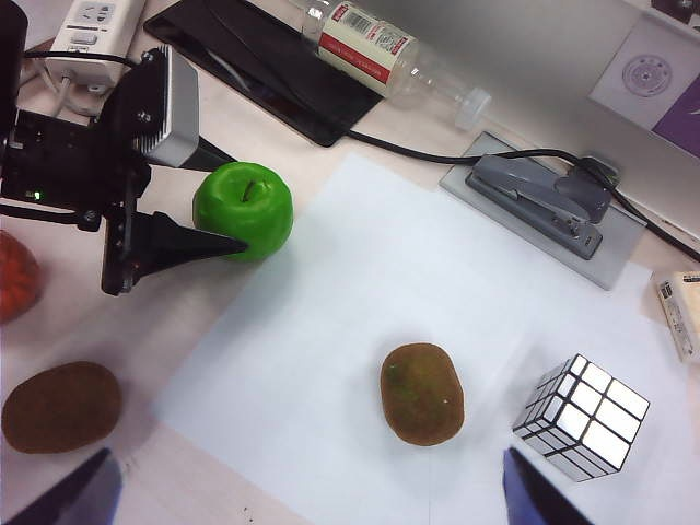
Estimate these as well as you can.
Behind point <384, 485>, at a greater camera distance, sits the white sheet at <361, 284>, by seven centimetres.
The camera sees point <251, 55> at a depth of fifty-four centimetres.
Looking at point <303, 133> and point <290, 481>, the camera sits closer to point <290, 481>.
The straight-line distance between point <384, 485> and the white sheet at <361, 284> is sixteen centimetres.
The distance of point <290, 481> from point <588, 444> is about twenty-one centimetres.
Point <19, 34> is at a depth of twenty-six centimetres.
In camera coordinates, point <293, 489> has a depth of thirty-five centimetres.
